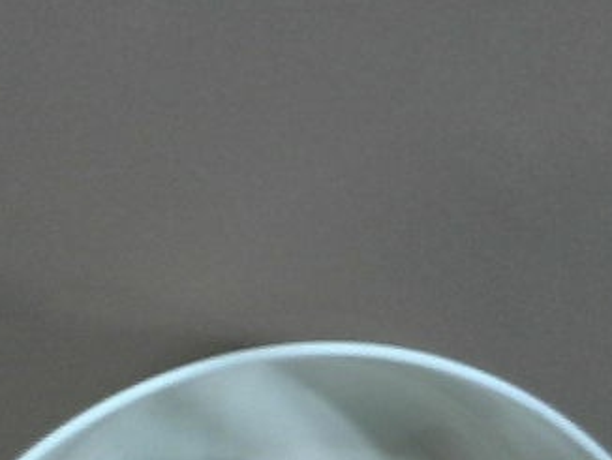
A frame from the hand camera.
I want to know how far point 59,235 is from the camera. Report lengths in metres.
The depth is 0.153 m.
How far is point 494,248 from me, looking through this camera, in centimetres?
Its depth is about 16.8 cm.
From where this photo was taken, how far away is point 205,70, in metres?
Around 0.156 m.
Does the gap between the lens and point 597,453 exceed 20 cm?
No.
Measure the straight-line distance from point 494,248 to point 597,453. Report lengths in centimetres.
I'd say 5.0 cm.
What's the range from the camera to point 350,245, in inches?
I'd say 6.4 in.
